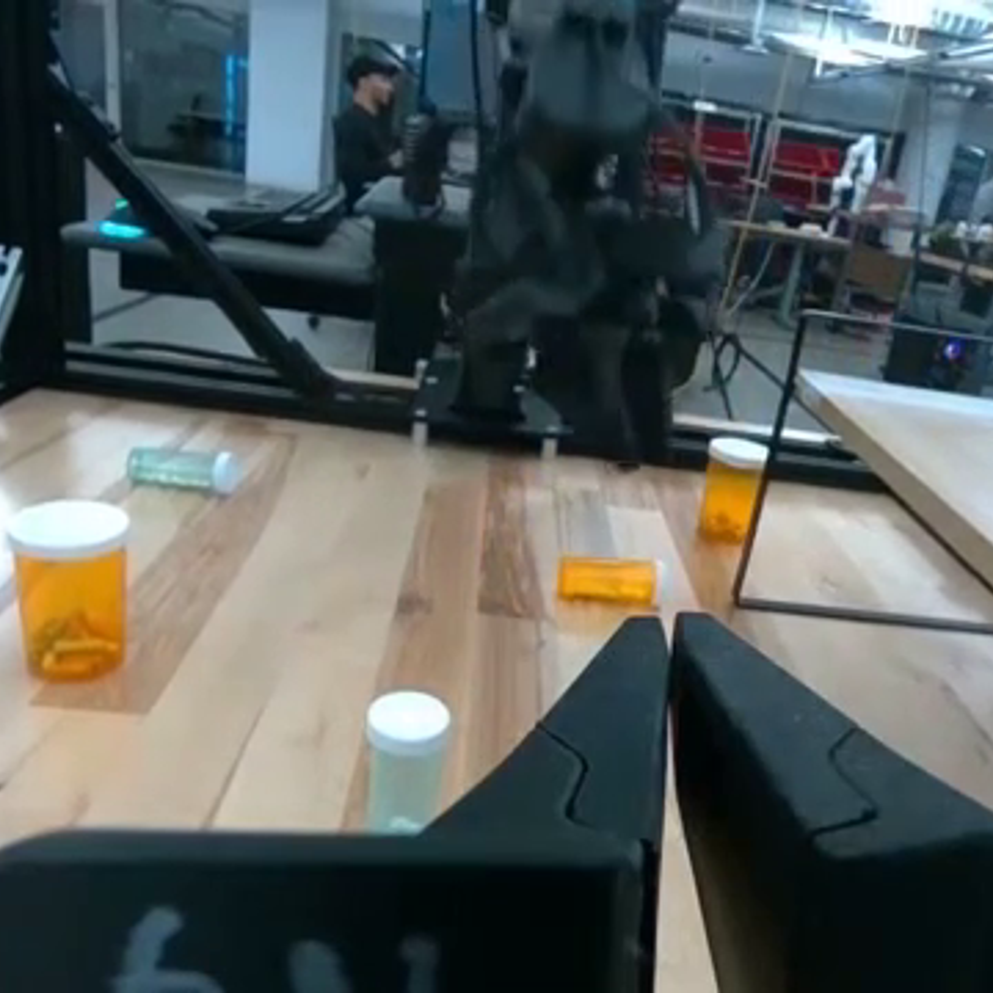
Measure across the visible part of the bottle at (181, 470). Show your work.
Physical size ≈ 7.1 cm
Edge pixels: (127, 467), (237, 475)
Size in pixels = √((237 - 127)² + (475 - 467)²) = 110 px
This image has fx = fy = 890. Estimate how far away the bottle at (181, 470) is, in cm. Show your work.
Distance from the camera = focal length × physical size / size in pixels = 890 × 7.1 / 110 = 57.4 cm
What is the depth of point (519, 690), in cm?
42.4
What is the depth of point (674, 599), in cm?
54.1
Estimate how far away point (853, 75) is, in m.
4.390
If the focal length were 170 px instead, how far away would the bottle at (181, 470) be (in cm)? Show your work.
Distance from the camera = focal length × physical size / size in pixels = 170 × 7.1 / 110 = 11.0 cm
